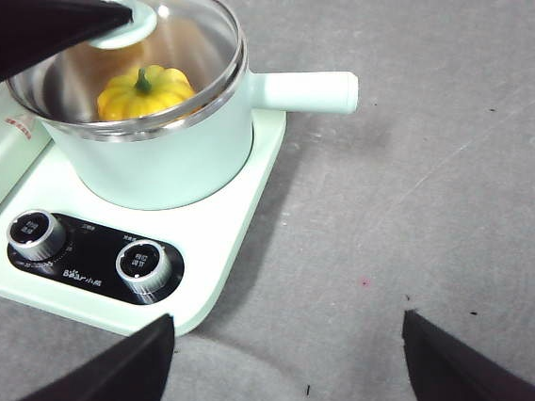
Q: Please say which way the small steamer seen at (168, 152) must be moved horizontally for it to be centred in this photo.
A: right
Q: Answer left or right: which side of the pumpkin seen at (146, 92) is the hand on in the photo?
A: right
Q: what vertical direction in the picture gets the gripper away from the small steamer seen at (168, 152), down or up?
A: down
